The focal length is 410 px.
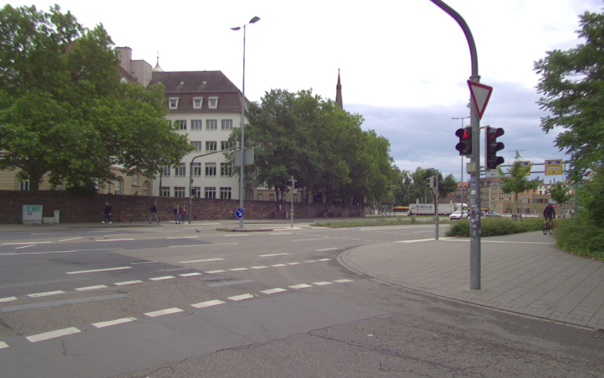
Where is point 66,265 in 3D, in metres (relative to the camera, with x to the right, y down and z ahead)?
(-5.17, 1.64, 9.01)

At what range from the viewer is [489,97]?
805 cm

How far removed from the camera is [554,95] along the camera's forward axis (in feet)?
70.3

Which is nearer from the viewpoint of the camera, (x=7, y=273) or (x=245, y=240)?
(x=7, y=273)

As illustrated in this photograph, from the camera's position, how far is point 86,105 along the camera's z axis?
31.7 meters

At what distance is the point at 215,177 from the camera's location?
59.6m

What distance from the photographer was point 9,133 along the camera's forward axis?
2526 cm

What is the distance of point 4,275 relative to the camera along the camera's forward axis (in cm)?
778

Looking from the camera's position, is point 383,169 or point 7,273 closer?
point 7,273

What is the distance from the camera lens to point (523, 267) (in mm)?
9588

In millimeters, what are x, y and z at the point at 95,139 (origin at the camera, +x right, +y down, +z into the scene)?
(-14291, -3327, 28387)

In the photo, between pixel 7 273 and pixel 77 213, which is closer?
pixel 7 273

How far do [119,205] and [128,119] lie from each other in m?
8.00

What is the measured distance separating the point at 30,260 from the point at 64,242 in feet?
14.9

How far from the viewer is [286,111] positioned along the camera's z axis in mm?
51905

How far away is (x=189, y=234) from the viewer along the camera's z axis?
62.6 feet

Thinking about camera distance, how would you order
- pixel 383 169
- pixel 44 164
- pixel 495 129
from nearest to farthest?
pixel 495 129 < pixel 44 164 < pixel 383 169

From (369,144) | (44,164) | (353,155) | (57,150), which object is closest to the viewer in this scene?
(57,150)

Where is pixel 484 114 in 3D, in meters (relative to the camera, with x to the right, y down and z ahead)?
(3.64, -1.43, 8.20)

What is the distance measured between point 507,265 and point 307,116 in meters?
50.0

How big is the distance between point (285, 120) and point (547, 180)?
3362cm

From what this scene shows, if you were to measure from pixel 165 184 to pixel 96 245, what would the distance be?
4833cm

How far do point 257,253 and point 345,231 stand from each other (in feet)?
37.6
